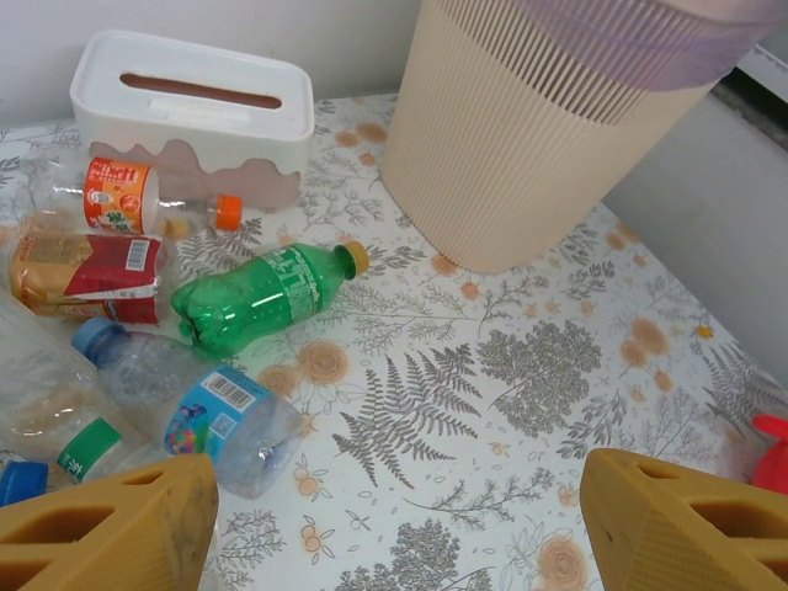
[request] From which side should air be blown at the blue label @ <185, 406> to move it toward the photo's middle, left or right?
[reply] Left
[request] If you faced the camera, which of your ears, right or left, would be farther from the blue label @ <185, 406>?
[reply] Left
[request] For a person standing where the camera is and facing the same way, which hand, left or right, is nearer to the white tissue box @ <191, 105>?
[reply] Left
